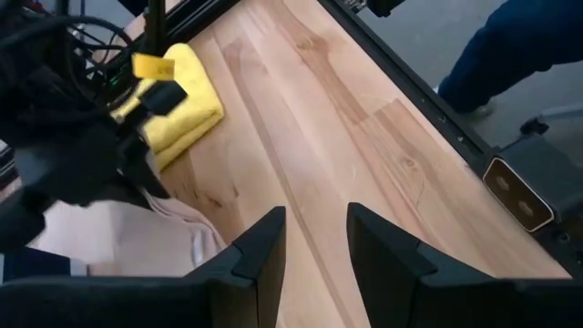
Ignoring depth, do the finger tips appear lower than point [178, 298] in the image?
No.

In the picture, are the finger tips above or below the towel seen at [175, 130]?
Below.

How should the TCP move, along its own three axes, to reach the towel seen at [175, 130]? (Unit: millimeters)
Left by 150mm, down by 23mm and forward by 242mm.

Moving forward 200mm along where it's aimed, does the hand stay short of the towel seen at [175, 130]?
Yes.

